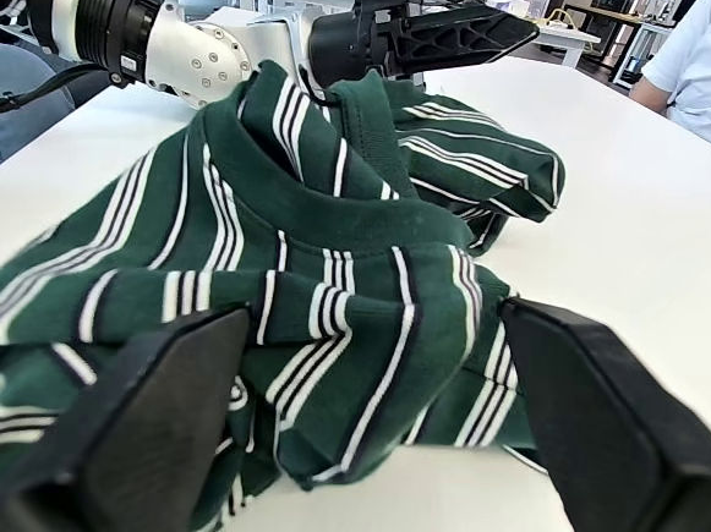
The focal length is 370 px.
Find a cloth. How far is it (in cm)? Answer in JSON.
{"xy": [379, 314], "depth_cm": 9.6}
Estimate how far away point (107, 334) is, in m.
0.084
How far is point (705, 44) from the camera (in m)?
0.785
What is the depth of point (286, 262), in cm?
12.0
